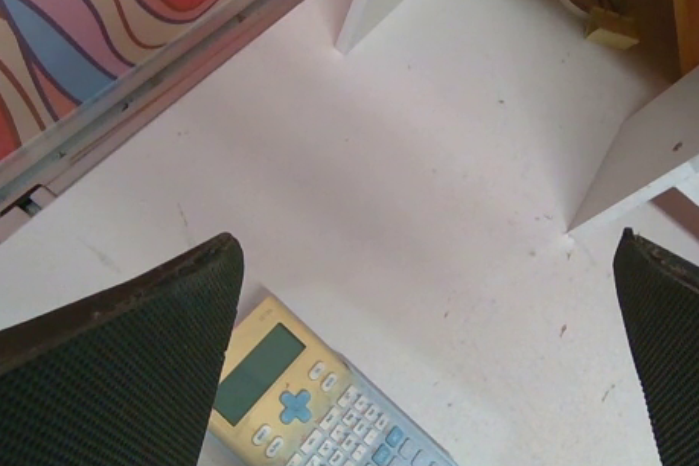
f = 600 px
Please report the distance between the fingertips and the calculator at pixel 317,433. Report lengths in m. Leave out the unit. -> 0.247
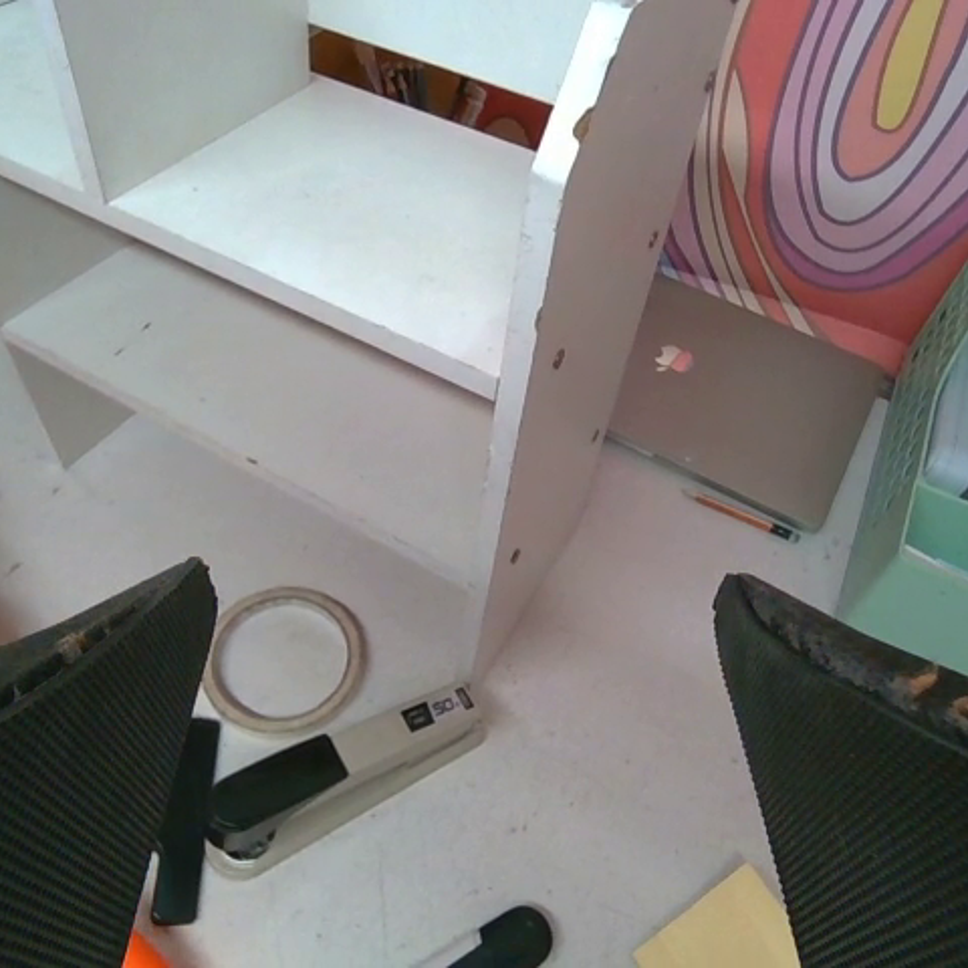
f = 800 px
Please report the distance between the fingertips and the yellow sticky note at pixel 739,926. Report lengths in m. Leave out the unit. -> 0.338
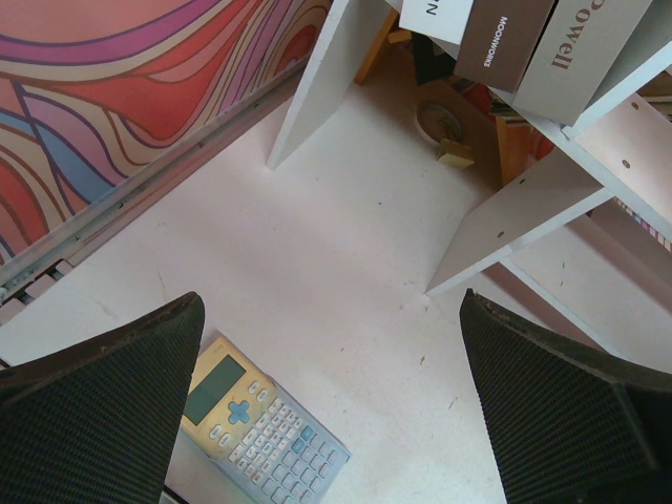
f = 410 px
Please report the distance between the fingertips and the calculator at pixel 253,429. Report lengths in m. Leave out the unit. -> 0.248
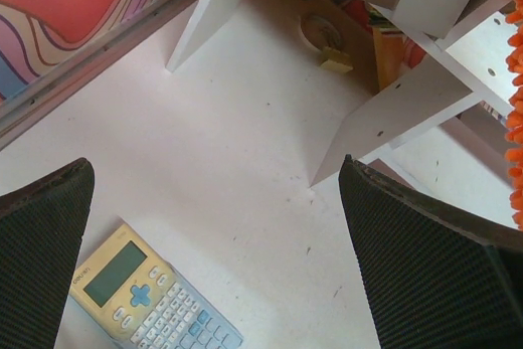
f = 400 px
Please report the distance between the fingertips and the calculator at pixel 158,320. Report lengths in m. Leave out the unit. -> 0.265
